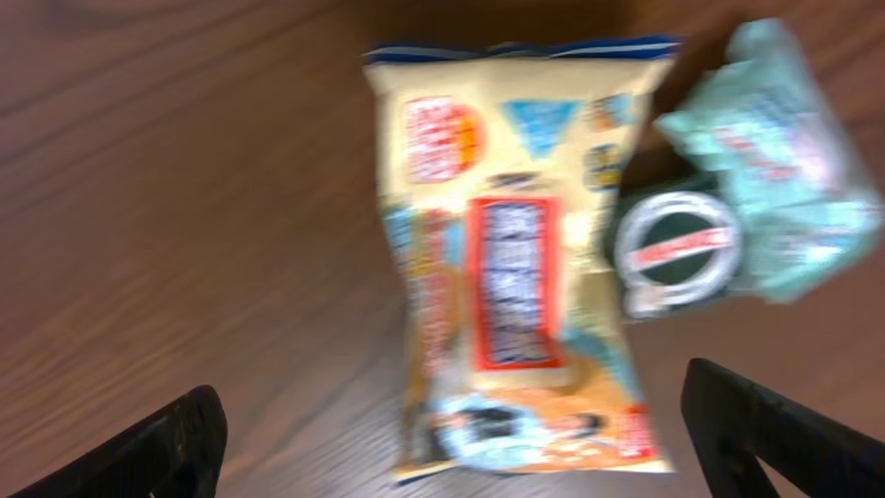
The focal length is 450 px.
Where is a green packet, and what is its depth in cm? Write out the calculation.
Location: (754, 129)
Opposite edges: (719, 71), (836, 272)
Apparent size = sqrt((836 - 719)^2 + (272 - 71)^2) = 233 px
Real size ≈ 11.2 cm
Distance from the camera = focal length * real size / apparent size = 450 * 11.2 / 233 = 21.6 cm
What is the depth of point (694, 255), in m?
0.219
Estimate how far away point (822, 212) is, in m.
0.202
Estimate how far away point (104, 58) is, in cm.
23.7
